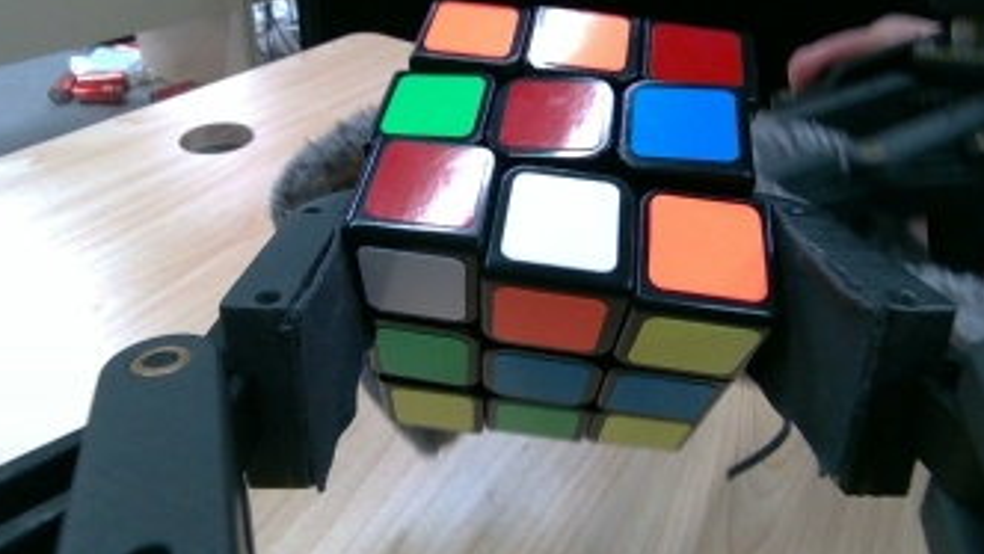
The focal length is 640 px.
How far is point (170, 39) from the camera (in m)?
1.954
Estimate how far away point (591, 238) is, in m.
0.087
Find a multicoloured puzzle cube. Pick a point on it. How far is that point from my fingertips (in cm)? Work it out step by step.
Where the fingertips would meet: at (544, 265), depth ≈ 11.2 cm
Multicoloured puzzle cube: at (558, 226), depth ≈ 8.8 cm
Ahead = object depth - fingertip depth = 8.8 - 11.2 = -2.4 cm
Right of the fingertips ≈ 0.0 cm
Down from the fingertips ≈ -0.7 cm
Total distance = sqrt(ahead^2 + right^2 + down^2) = sqrt((-2.4)^2 + 0.0^2 + (-0.7)^2) = 2.5 cm
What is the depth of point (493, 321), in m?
0.094
